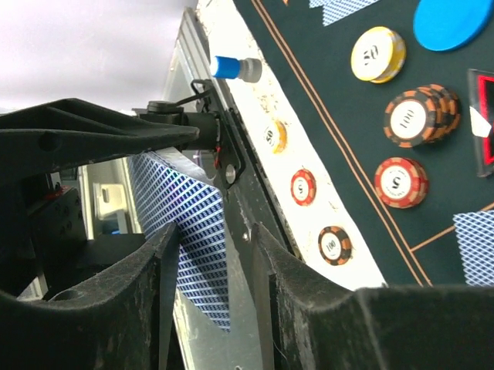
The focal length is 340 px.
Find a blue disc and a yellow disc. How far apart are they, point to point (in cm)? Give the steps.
Blue disc: pixel (451, 21), depth ≈ 22.3 cm
Yellow disc: pixel (371, 54), depth ≈ 26.9 cm
Gap across the image ≈ 3.6 cm
Depth gap = 26.9 − 22.3 = 4.6 cm
Distance = √(gap across the image² + depth gap²) = √(3.6² + 4.6²) = 5.8 cm
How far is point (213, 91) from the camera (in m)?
0.572
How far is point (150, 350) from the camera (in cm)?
9.2
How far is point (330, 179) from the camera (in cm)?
34.6
